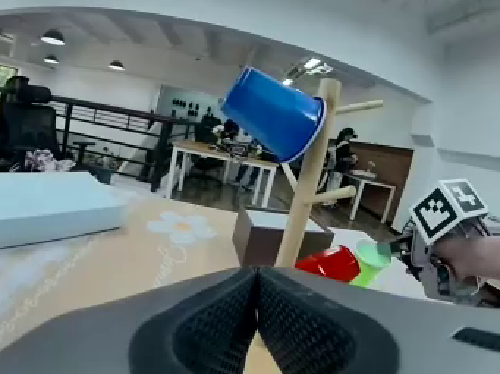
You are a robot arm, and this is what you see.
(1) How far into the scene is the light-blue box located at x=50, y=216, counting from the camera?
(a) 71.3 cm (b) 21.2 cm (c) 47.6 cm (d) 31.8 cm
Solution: d
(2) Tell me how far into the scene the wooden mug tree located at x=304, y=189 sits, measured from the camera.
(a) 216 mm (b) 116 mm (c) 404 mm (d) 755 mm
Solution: a
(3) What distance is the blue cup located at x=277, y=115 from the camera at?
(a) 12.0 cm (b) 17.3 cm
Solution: b
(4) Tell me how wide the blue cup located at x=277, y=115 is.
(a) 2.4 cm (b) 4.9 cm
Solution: b
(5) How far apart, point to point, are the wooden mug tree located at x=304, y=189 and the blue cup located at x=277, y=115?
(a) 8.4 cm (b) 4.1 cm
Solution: a
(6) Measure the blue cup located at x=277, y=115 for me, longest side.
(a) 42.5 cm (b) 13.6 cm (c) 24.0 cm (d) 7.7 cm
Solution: d
